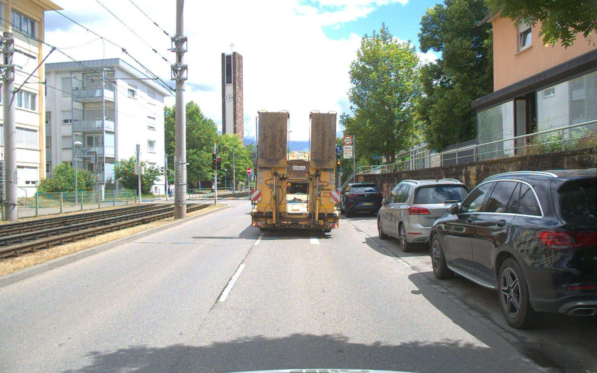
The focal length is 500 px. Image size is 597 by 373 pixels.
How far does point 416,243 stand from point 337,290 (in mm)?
4577

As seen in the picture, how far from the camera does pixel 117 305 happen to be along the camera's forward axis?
6342mm

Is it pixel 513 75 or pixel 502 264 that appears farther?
pixel 513 75

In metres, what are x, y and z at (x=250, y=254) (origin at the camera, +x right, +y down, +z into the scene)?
(-1.17, 1.48, 11.03)

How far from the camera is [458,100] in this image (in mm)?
23650

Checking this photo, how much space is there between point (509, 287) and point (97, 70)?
53.0 m

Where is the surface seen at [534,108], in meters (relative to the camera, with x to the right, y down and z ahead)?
(8.39, -2.61, 18.21)

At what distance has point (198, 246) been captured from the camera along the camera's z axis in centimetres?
1224

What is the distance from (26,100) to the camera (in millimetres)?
37184

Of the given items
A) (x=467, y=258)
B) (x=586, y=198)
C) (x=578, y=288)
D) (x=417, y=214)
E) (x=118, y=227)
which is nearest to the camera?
(x=578, y=288)

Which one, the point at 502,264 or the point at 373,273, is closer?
the point at 502,264

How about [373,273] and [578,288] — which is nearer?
[578,288]

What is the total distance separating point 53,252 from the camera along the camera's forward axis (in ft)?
39.1

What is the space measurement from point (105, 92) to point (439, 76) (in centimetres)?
3739

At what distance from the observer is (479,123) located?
24062mm

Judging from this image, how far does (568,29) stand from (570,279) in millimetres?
2413

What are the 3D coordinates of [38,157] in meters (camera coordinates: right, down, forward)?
(-19.91, -1.87, 37.67)

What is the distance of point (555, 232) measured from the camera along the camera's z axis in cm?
493

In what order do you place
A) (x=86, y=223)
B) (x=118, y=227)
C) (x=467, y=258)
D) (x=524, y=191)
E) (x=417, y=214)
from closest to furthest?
(x=524, y=191) < (x=467, y=258) < (x=417, y=214) < (x=118, y=227) < (x=86, y=223)

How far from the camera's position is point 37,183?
37839mm

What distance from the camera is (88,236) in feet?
50.9

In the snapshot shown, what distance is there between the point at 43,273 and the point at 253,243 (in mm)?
5681

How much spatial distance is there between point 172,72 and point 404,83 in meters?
18.5
